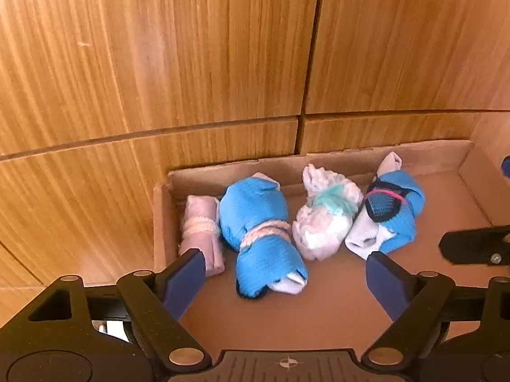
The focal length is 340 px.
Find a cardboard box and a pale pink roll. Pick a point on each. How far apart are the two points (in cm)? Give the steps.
Cardboard box: at (483, 199), depth ≈ 31.6 cm
Pale pink roll: at (200, 231), depth ≈ 25.0 cm
Difference across the image ≈ 27.7 cm
Depth difference = 31.6 − 25.0 = 6.6 cm
Total distance = √(difference across the image² + depth difference²) = √(27.7² + 6.6²) = 28.5 cm
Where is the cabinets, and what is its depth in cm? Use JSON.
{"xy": [199, 10], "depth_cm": 18.0}
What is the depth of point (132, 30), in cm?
18.1
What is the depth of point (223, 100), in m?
0.23
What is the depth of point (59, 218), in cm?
28.6
